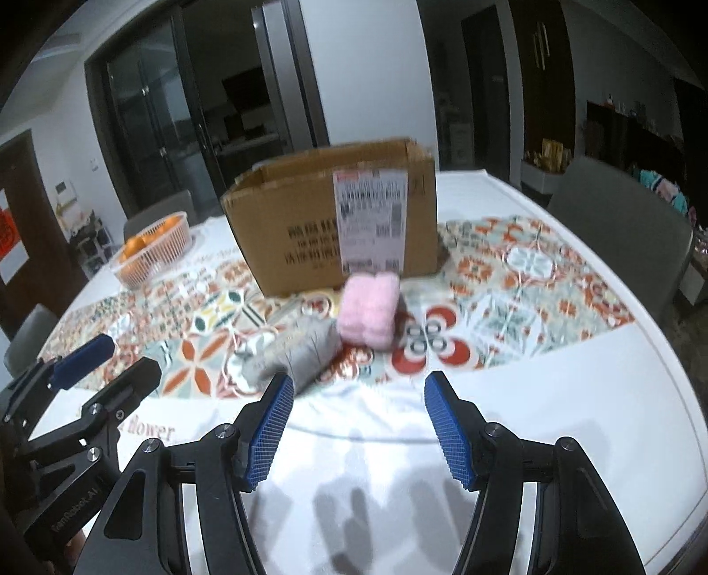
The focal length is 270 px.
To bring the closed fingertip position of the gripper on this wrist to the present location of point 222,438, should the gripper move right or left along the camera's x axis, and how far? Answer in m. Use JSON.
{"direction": "left", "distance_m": 0.044}

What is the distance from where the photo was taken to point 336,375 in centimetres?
24.9

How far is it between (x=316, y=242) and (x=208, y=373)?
196mm

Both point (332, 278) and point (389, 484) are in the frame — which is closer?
point (389, 484)

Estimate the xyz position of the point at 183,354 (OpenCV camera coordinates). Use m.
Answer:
(-0.228, 0.065, 0.301)

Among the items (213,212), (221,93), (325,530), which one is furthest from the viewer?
(221,93)

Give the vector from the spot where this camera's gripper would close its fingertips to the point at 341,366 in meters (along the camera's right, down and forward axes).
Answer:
(-0.017, 0.022, 0.127)

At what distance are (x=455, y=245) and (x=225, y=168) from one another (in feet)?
11.64

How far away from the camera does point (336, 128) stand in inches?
47.49

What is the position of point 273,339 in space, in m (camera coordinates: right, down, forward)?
(-0.096, 0.039, 0.298)

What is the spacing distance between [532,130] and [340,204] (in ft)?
8.47

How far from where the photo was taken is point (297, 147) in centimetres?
141.8

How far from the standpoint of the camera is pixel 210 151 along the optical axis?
128.7 centimetres

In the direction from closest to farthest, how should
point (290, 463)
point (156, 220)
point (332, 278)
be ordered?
point (290, 463)
point (332, 278)
point (156, 220)

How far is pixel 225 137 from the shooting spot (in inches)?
114.77

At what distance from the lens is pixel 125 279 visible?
1.521 ft

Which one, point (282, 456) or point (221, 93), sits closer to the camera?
point (282, 456)

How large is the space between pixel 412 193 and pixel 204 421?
312 mm

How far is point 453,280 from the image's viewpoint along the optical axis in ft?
1.05

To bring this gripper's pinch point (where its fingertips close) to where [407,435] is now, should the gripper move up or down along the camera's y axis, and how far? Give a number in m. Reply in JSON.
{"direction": "down", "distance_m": 0.066}

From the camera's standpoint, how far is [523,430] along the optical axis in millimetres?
174

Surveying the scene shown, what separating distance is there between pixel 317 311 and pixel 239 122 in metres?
3.82

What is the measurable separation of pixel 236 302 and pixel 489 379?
0.33 metres

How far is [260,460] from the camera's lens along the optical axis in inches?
2.94

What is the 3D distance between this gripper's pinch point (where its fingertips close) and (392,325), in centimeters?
11.1

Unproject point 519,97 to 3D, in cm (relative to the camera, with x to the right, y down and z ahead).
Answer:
(142.7, -183.7, 156.5)

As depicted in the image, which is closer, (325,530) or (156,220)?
(325,530)
